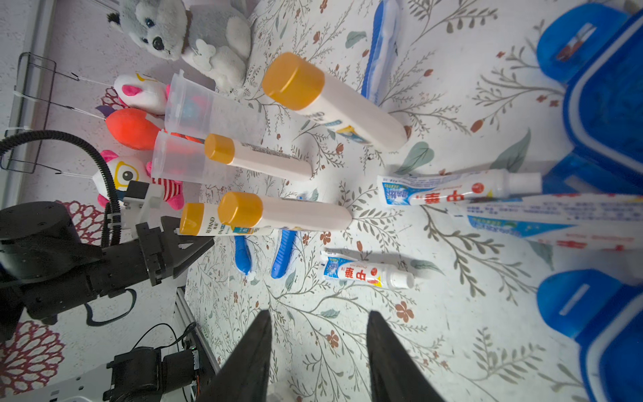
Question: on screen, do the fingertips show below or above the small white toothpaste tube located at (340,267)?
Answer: The fingertips appear below the small white toothpaste tube located at (340,267) in the picture.

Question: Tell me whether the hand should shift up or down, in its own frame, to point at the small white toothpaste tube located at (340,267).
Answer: In gripper coordinates, the vertical direction toward the small white toothpaste tube located at (340,267) is down.

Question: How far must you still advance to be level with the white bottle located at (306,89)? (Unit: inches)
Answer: About 2.8 in.

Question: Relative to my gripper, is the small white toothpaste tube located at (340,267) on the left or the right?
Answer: That's right.

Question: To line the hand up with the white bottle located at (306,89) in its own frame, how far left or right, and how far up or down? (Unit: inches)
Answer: The in-plane displacement from the gripper axis to the white bottle located at (306,89) amounts to 0.3 in left and 3.2 in up.

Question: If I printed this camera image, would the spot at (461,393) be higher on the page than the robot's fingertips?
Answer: No.

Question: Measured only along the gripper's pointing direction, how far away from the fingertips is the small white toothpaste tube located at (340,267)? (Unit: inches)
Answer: The small white toothpaste tube located at (340,267) is 4.0 in ahead.

